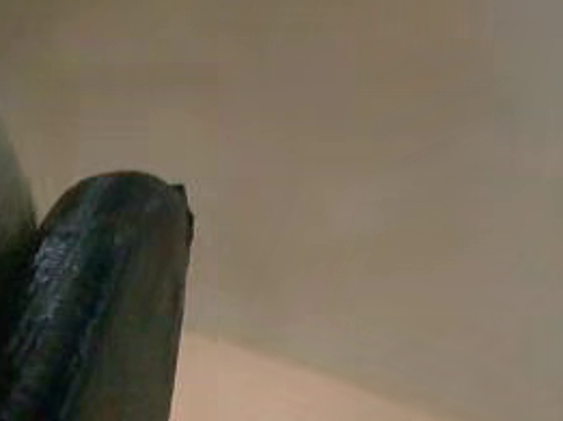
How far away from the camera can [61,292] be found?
73 mm

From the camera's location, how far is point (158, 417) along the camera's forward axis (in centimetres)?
8.7

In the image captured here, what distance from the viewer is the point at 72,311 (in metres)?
0.071

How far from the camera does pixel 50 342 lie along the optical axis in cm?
6.8

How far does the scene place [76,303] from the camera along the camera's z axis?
0.071 metres
